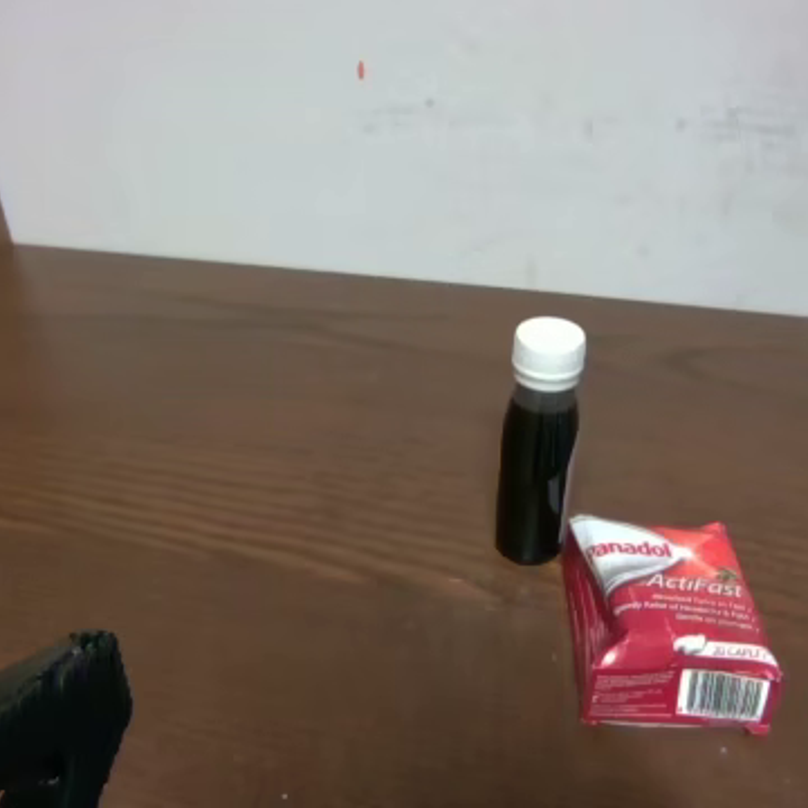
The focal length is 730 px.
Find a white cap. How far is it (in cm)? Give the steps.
Position in the image: (546, 335)
Edge pixels: (548, 317), (548, 391)
Size in the image = 391 - 317 = 74 px
Physical size: about 3.2 cm
Distance = focal length * physical size / size in the image = 730 * 3.2 / 74 = 31.6 cm
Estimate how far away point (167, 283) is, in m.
0.629
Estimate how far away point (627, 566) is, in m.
0.292
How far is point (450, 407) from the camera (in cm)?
46.4
